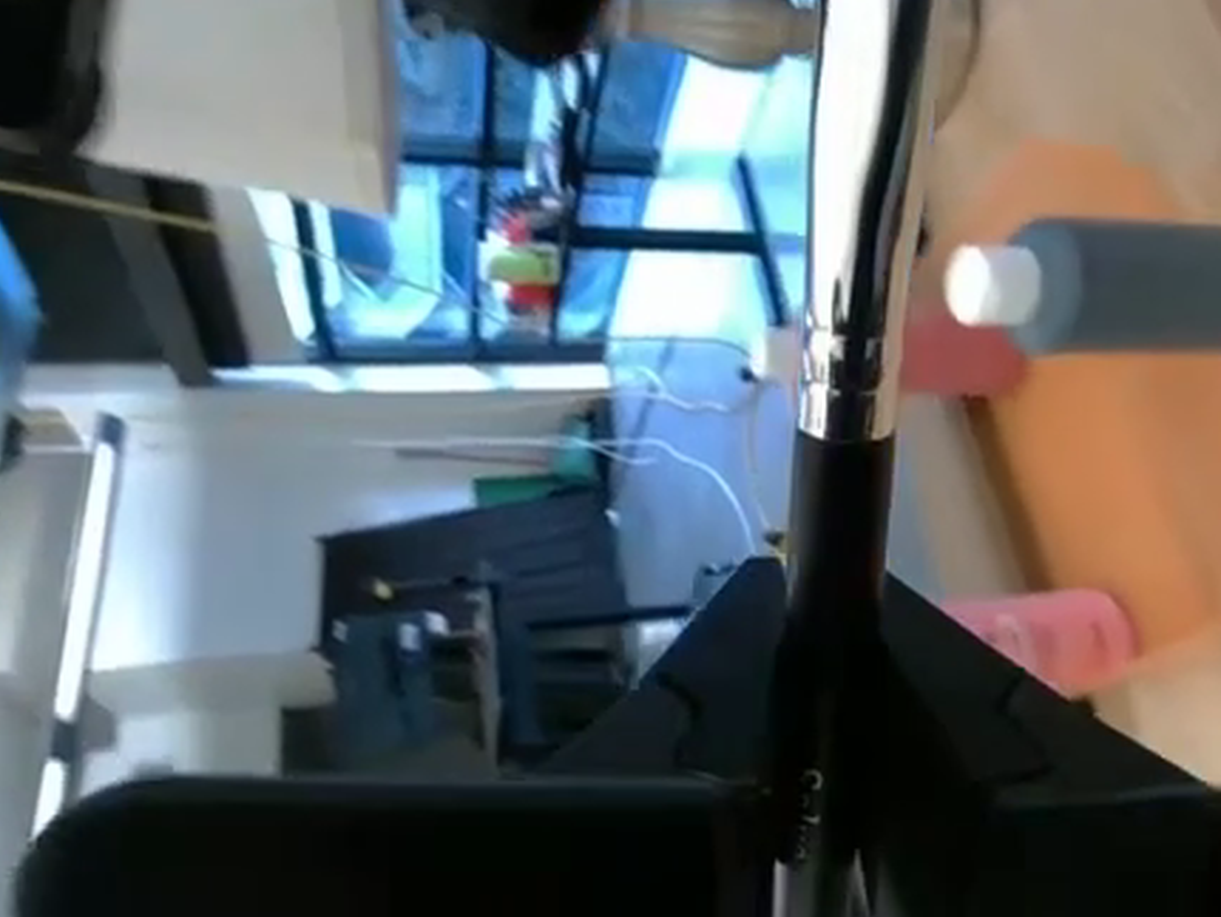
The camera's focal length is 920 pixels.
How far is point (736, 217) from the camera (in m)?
3.458
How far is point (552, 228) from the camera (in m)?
2.565
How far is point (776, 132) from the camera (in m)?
3.094
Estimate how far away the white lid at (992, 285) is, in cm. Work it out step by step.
Real span ≈ 3.3 cm
Endpoints: (944, 285), (1040, 285)
Apparent span = 1040 - 944 = 96 px
Depth = focal length · real span / apparent span = 920 · 3.3 / 96 = 31.6 cm
